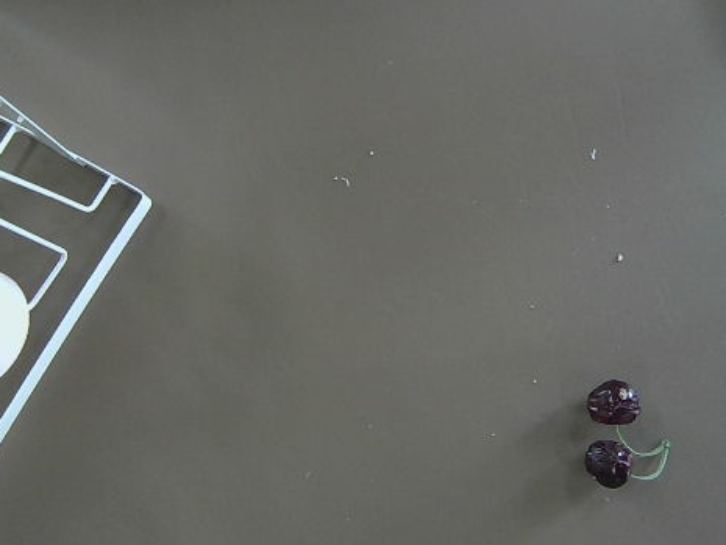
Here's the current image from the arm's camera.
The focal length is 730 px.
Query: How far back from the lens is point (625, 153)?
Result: 18.6 in
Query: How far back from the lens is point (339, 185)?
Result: 18.8 in
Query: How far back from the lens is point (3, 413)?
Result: 17.8 in
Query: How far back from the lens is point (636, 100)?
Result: 18.9 in
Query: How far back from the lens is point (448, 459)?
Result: 17.2 in
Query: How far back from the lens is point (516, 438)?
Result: 17.3 in
